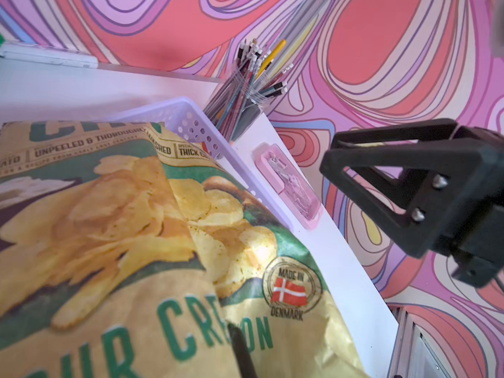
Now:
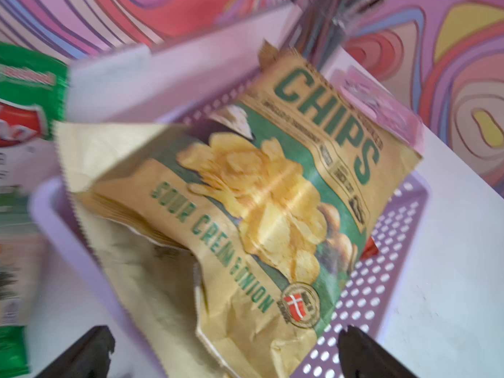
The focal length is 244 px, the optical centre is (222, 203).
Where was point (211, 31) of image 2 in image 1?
[167, 75]
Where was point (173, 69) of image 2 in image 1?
[116, 87]
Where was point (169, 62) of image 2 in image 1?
[115, 81]
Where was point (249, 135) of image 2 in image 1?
moved
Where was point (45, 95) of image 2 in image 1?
out of view
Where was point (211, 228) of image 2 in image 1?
moved
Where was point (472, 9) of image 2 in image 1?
hidden
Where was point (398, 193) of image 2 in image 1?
hidden
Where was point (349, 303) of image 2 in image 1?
hidden
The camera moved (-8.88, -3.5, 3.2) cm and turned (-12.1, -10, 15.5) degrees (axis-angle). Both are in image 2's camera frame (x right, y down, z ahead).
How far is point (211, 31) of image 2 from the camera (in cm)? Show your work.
Match in image 1: (167, 75)
Lens distortion: small, but non-square pixels can throw off triangulation
Estimated depth ≈ 44.5 cm
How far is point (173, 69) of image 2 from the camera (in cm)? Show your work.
Match in image 1: (116, 87)
Lens distortion: small, but non-square pixels can throw off triangulation
Estimated depth ≈ 36.8 cm
